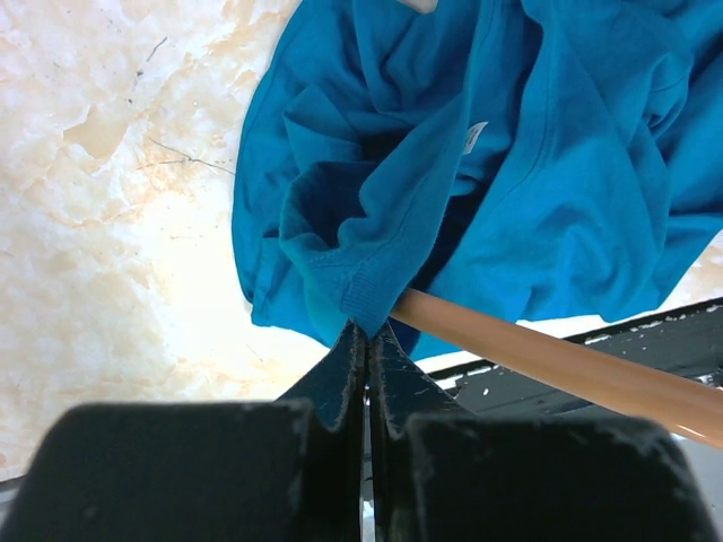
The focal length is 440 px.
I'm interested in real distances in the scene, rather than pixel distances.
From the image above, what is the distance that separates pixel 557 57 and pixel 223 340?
295 mm

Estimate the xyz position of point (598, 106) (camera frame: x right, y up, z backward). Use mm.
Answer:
(123, 88, -233)

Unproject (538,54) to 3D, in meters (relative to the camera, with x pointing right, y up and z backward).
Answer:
(0.090, 0.115, -0.231)

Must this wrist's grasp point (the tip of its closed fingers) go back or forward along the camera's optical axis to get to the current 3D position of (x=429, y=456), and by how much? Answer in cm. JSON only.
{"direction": "back", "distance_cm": 11.7}

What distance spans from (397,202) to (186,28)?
19.4cm

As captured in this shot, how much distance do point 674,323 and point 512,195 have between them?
0.220 meters

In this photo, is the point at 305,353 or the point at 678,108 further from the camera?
the point at 305,353

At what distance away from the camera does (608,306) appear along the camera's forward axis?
0.946ft

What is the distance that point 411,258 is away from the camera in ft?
0.490

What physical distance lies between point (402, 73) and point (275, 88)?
0.263 ft

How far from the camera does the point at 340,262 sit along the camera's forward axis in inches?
6.00

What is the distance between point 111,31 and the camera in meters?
0.266

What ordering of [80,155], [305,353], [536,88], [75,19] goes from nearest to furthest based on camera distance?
[536,88] < [75,19] < [80,155] < [305,353]

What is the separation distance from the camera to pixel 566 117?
0.235m

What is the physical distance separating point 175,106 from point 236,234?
0.297ft

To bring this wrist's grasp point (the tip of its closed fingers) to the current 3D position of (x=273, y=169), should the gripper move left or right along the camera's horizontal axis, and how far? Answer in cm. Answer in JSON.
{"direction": "left", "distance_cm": 6.2}

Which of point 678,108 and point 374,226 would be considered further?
point 678,108

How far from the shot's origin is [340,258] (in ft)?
0.507

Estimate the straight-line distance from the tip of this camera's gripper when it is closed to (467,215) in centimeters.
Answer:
13.1

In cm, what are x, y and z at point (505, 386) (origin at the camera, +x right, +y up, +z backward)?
(11.6, -9.7, -37.0)

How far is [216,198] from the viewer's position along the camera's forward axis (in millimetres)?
305

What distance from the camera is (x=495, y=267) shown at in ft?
0.869

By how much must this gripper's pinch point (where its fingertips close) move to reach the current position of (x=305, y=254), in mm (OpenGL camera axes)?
(-24, 25, -15)

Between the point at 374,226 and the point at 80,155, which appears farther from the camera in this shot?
the point at 80,155

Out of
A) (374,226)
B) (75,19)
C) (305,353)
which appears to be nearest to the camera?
(374,226)

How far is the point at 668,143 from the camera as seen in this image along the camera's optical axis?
0.280 m

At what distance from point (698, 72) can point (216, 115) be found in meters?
0.305
